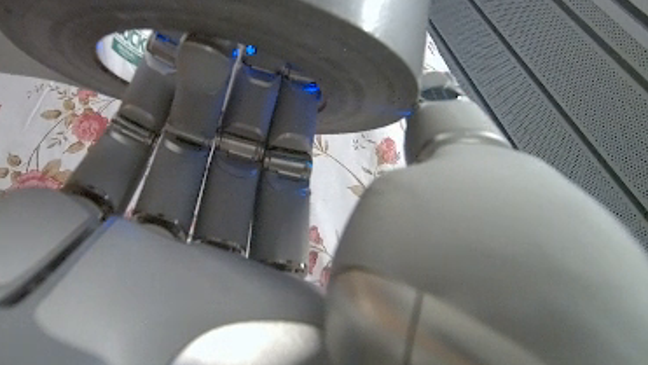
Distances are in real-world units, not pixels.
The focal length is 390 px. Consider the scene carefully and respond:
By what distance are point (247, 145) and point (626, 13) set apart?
4.916 feet

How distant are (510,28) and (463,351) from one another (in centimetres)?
175.1

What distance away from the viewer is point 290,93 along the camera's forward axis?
118 mm

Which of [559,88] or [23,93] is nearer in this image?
[23,93]

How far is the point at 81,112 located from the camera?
0.476 meters

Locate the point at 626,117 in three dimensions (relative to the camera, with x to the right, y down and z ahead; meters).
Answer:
(0.813, -0.174, 1.279)

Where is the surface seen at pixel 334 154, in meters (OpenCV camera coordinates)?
(0.011, -0.038, 0.564)

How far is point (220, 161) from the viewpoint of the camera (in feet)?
0.355

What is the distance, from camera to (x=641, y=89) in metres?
1.251

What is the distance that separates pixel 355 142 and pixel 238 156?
47.9 cm

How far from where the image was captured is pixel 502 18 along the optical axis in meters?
1.613

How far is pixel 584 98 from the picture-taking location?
1377mm

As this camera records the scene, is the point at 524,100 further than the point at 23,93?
Yes

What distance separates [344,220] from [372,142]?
13.1cm

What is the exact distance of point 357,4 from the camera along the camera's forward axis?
78 mm

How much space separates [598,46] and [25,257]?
158.5 centimetres

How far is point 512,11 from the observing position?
1580 millimetres

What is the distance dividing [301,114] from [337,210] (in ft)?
1.328

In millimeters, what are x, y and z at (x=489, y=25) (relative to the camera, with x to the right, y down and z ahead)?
(622, -571, 1648)

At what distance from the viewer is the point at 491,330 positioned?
56 mm
